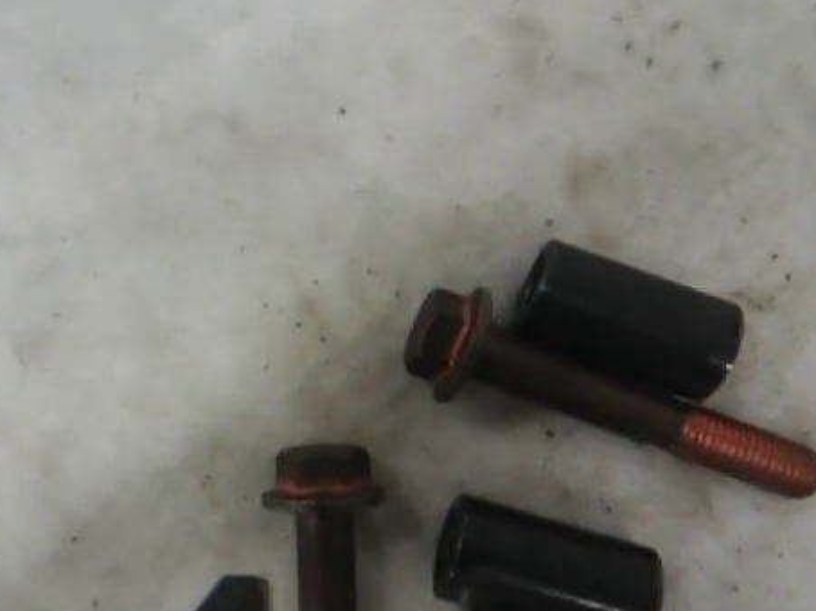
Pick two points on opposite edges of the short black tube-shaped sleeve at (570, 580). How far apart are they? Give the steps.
Actual span: about 3.6 cm
Endpoints: (437, 542), (660, 607)
Span in pixels = sqrt((660 - 437)^2 + (607 - 542)^2) = 232 px
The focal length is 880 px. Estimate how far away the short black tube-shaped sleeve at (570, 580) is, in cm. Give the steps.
Depth = focal length * actual span / span in pixels = 880 * 3.6 / 232 = 13.7 cm
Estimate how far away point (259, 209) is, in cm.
15.8
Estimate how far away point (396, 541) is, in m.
0.154
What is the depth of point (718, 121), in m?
0.163
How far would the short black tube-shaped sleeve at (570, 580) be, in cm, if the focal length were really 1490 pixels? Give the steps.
Depth = focal length * actual span / span in pixels = 1490 * 3.6 / 232 = 23.1 cm
